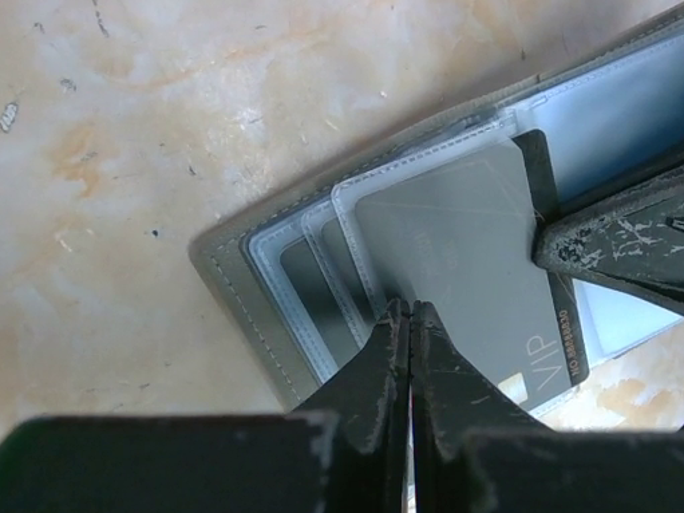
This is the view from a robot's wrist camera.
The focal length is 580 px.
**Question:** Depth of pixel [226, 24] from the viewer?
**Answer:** approx. 0.140 m

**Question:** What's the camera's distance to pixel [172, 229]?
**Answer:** approx. 0.142 m

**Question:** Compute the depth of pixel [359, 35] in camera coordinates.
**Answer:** approx. 0.155 m

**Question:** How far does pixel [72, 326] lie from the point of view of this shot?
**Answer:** approx. 0.135 m

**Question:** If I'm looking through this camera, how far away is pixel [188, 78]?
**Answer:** approx. 0.138 m

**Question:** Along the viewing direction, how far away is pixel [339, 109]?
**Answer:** approx. 0.156 m

